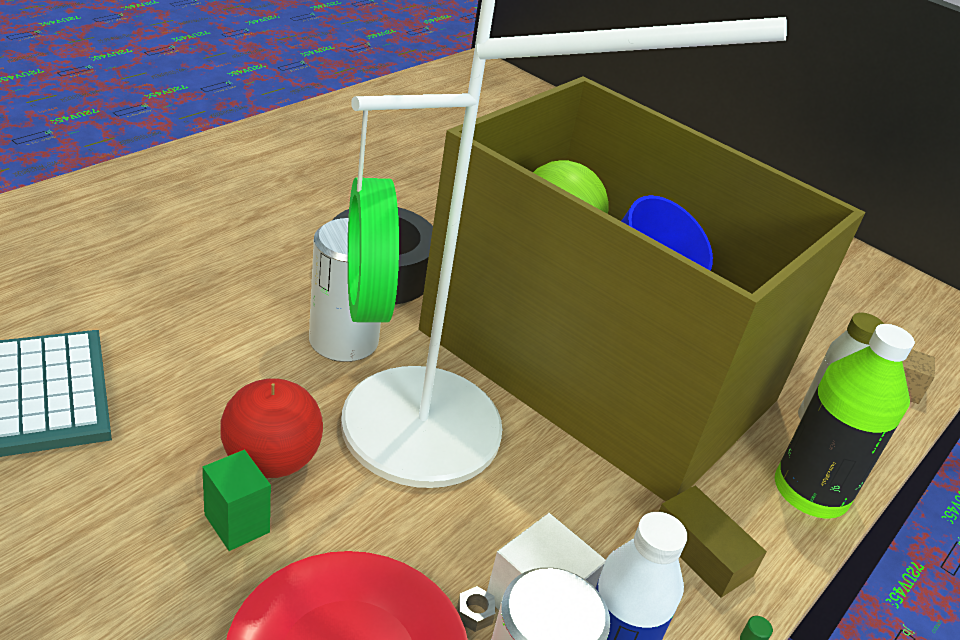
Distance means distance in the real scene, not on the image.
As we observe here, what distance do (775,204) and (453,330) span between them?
12.40 inches

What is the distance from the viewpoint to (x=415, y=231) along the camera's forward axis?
1006 millimetres

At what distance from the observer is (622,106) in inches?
36.15

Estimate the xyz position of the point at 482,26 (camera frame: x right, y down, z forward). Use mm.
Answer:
(2, -187, 612)

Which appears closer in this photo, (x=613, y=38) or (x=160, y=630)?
(x=613, y=38)

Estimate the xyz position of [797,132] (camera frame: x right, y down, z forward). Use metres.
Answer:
(0.403, -0.238, 1.217)

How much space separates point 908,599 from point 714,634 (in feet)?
3.710

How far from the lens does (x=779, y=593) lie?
75.9cm

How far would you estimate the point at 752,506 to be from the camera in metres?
0.829

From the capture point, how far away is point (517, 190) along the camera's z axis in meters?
0.787

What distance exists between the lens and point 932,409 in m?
0.971

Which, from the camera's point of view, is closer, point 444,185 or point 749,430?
point 444,185

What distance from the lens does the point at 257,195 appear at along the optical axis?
109.2 cm

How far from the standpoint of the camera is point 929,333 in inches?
42.40

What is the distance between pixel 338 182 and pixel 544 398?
1.395 ft

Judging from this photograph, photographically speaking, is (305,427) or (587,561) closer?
(587,561)

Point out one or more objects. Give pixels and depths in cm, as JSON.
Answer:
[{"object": "bottle", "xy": [644, 579], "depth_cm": 59.1}]

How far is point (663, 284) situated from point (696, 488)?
7.18 inches
